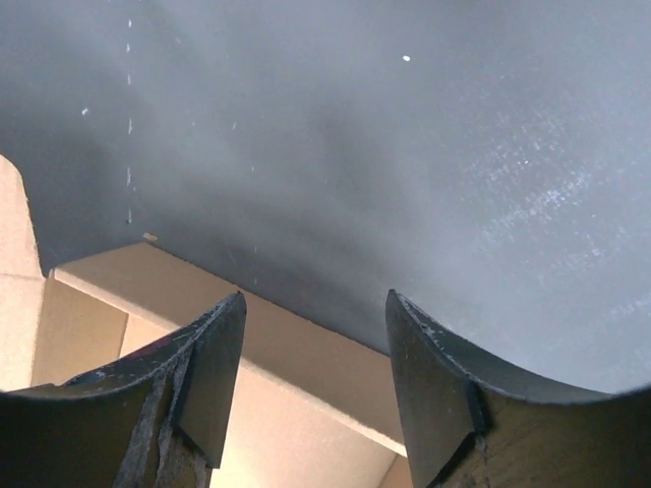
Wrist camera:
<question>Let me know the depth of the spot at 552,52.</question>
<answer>16.2 centimetres</answer>
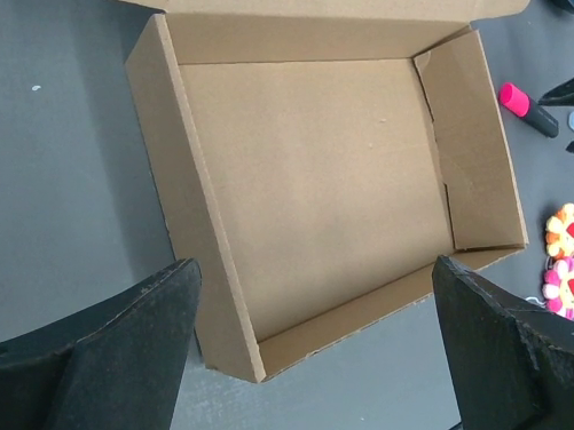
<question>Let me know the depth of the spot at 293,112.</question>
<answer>31.7 centimetres</answer>
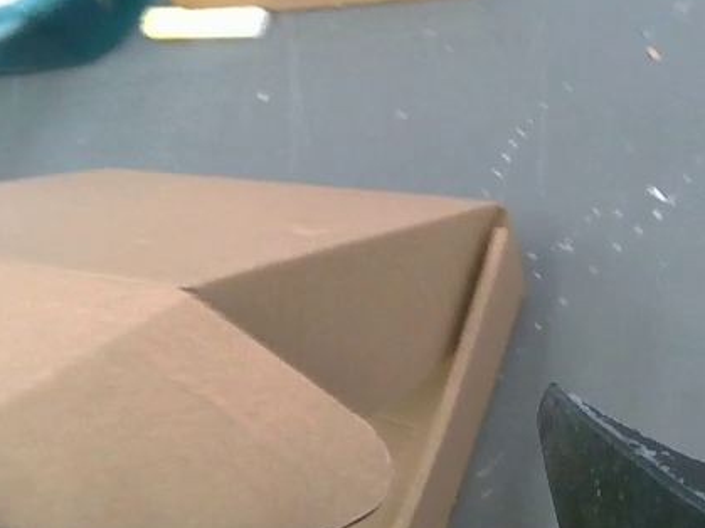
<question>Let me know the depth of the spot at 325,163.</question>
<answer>41.5 centimetres</answer>
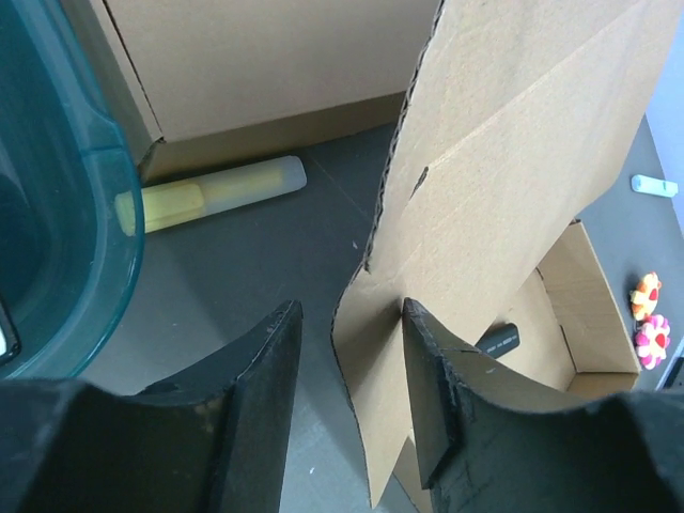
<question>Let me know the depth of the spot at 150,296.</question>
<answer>23.5 centimetres</answer>
